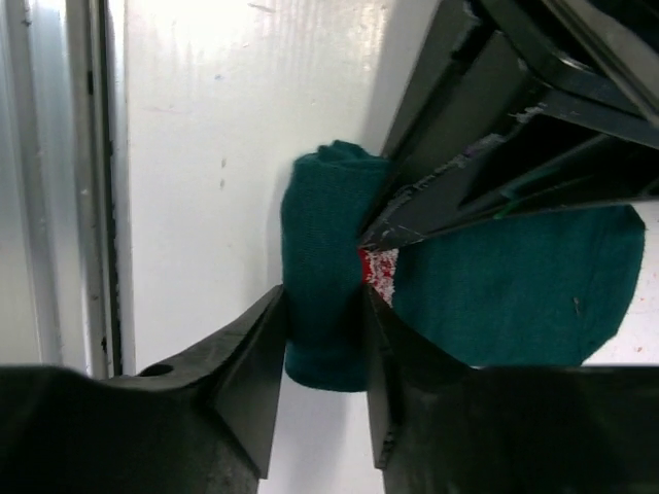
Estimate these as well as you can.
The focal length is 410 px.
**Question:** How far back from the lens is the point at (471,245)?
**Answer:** approx. 162 millimetres

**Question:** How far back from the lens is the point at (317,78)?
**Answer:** approx. 143 millimetres

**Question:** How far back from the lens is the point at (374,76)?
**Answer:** approx. 145 millimetres

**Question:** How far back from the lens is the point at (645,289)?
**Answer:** approx. 187 millimetres

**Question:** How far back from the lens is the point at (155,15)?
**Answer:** approx. 131 millimetres

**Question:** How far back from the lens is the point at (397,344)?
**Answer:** approx. 91 millimetres

